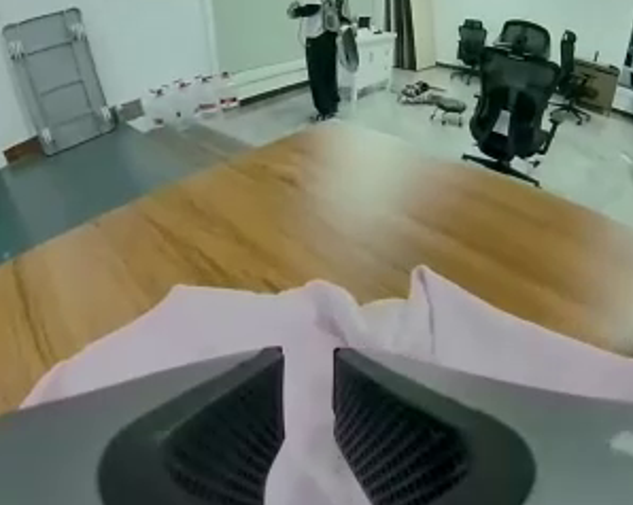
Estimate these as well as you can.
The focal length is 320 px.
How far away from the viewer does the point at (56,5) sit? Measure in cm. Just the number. 162.0
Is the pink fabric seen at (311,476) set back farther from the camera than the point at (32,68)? No.
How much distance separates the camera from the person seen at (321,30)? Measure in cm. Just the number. 255.8
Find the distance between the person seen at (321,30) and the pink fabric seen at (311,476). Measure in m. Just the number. 3.254
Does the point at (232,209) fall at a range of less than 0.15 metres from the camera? No.
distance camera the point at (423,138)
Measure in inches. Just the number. 114.7
